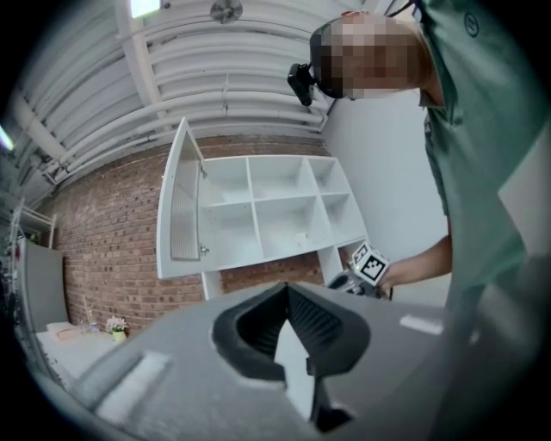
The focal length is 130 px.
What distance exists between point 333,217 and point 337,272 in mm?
518

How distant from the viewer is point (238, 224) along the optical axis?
90.8 cm

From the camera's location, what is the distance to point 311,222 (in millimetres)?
947

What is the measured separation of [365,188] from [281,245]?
0.968m

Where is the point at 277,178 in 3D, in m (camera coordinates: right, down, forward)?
(-0.018, -0.348, 1.090)

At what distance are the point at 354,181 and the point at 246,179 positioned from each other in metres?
1.074

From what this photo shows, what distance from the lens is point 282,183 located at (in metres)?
1.084

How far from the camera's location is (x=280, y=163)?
3.024 ft

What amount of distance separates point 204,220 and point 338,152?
151.5 centimetres

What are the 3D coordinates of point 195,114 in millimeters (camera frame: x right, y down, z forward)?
(-764, -958, 869)

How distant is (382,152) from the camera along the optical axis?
2.833 ft

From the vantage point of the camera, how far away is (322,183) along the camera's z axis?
1190mm

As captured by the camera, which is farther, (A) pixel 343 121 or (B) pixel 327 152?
(B) pixel 327 152

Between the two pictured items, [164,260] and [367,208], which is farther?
[367,208]

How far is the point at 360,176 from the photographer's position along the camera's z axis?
1.141 metres

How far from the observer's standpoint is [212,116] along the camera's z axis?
0.934m

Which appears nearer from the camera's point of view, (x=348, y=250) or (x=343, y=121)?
(x=348, y=250)

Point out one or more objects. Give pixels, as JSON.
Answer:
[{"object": "small round emblem", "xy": [470, 24]}, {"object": "green shirt", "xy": [482, 171]}]
